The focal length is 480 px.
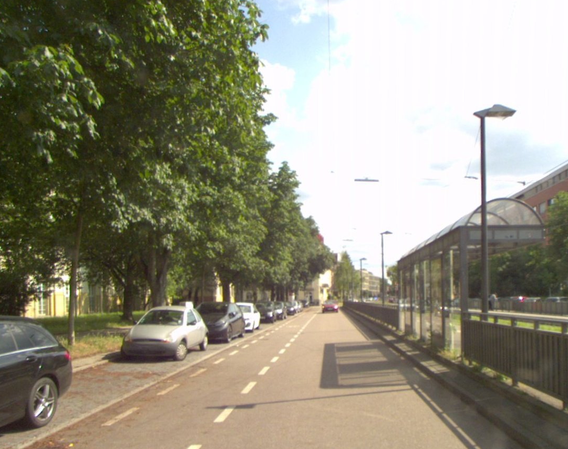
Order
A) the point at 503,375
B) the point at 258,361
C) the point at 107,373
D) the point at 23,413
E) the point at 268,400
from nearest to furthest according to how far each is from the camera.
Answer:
the point at 23,413
the point at 503,375
the point at 268,400
the point at 107,373
the point at 258,361

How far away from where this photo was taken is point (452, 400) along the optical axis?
272 inches

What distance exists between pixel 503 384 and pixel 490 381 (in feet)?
1.70

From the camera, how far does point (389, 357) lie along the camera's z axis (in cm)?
1251

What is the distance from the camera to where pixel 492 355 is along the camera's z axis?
6.96 m

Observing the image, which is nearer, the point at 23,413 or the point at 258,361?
the point at 23,413

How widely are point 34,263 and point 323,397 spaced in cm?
2291

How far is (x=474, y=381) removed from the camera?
7402 millimetres

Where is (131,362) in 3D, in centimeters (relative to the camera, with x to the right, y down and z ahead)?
(-406, 370, 1259)

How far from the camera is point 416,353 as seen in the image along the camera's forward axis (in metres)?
12.1

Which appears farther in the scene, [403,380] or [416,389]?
[403,380]

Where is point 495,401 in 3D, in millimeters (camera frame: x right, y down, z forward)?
(2968, 2465, 6260)

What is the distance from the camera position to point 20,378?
223 inches

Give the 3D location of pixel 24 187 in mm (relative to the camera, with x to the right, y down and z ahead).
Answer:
(-6638, -865, 12990)

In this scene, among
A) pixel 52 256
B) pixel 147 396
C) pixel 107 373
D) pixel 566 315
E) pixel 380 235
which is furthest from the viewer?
pixel 566 315

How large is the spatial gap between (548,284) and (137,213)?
2241 inches

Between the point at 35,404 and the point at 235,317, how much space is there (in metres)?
12.4

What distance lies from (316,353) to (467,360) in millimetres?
6819

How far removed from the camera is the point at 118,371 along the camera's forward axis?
11.3 meters

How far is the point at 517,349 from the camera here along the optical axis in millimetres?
6029

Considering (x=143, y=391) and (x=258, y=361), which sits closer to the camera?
(x=143, y=391)

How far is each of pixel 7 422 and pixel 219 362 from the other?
7.55 metres

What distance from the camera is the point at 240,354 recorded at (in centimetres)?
1460
